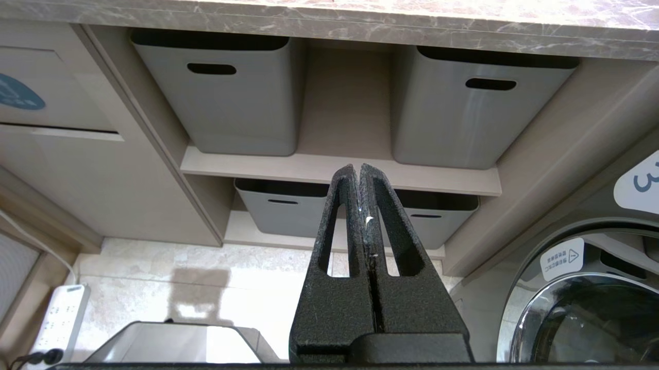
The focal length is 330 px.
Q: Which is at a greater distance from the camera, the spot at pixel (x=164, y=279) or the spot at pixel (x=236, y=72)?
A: the spot at pixel (x=164, y=279)
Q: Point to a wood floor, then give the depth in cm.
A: no wood floor in this image
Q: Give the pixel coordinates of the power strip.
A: (x=62, y=314)
